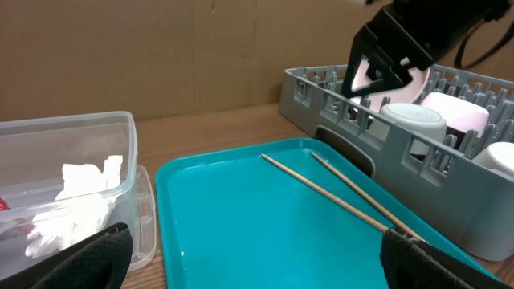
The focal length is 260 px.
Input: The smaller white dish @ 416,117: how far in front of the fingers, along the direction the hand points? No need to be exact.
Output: 0.32 meters from the fingertips.
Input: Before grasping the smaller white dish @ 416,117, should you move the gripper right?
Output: Yep
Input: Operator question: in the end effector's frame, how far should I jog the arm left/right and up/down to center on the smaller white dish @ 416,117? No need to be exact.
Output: Go 0.25 meters right and 0.07 meters down.
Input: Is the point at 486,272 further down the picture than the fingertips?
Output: Yep.
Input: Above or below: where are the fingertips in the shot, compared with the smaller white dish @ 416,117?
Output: The fingertips appear below the smaller white dish @ 416,117 in the shot.
